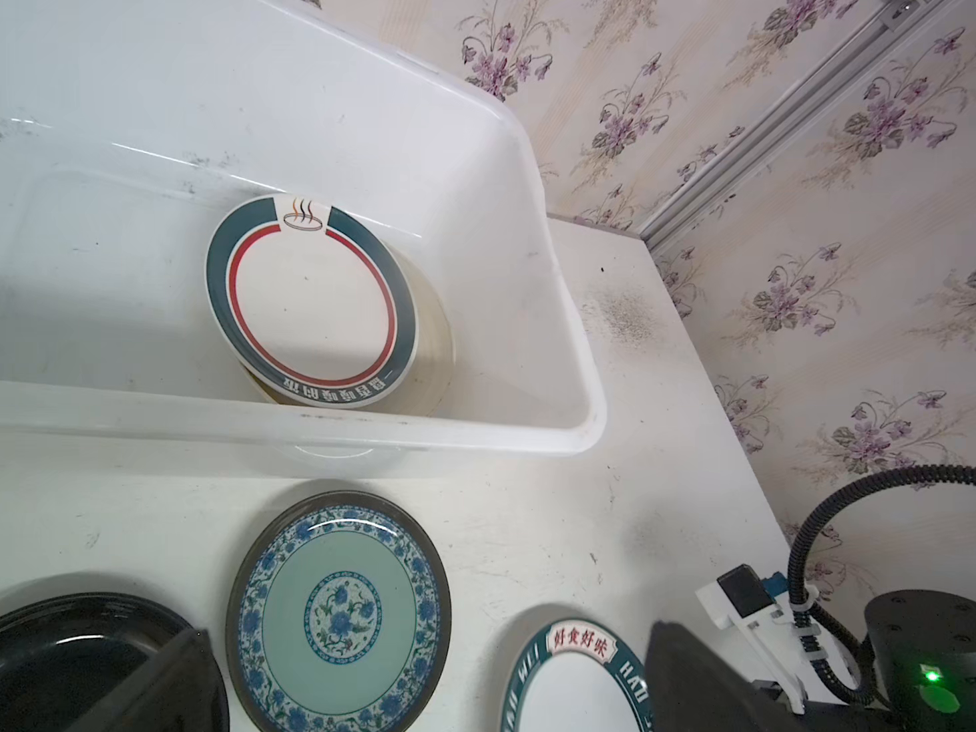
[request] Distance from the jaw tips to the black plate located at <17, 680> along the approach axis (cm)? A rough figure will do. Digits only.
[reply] 7
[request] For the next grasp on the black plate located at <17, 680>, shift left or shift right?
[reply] left
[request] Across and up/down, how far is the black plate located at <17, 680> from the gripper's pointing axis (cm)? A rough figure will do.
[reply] left 20, down 13
